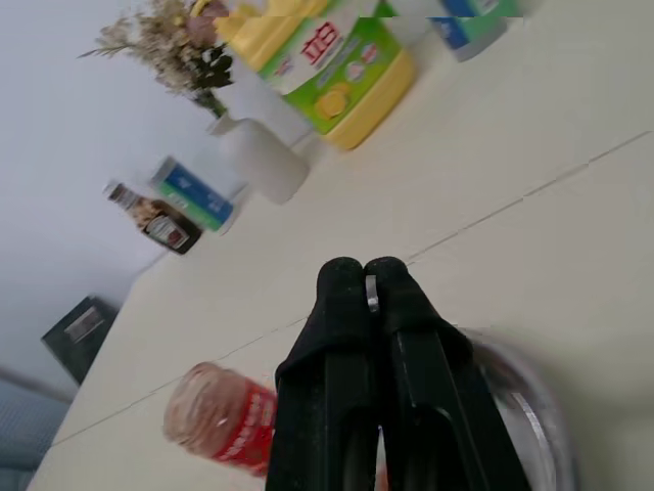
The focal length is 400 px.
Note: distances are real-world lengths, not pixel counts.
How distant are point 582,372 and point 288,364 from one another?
183 millimetres

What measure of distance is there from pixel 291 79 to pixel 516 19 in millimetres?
251

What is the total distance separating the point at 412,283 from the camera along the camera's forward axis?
0.279 feet

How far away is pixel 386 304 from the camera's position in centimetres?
7.8

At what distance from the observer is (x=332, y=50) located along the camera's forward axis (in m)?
0.45

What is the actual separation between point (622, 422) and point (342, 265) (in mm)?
157

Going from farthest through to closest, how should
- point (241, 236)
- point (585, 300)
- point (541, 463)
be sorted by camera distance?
point (241, 236) > point (585, 300) > point (541, 463)

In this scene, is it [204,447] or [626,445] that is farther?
[204,447]

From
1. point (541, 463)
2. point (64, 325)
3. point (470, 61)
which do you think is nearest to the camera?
point (541, 463)

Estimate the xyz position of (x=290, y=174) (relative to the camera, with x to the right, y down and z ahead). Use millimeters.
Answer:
(-45, -100, 566)

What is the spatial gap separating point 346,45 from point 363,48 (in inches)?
0.79

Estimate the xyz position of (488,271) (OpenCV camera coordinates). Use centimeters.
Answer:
(11.0, 1.7, 26.5)

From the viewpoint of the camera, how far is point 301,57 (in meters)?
0.45

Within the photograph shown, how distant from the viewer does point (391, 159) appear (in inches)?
17.47

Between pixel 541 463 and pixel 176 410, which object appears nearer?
pixel 541 463

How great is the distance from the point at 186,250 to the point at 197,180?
0.18 meters

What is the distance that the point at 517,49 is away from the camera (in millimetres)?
396

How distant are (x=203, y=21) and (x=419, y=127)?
28.2 centimetres

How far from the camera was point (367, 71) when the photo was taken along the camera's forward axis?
0.47 meters

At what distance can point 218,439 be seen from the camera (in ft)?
0.88

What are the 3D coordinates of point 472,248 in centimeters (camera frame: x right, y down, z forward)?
(10.7, 0.2, 28.7)

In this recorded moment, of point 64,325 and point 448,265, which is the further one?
point 64,325

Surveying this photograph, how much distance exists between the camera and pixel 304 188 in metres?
0.57
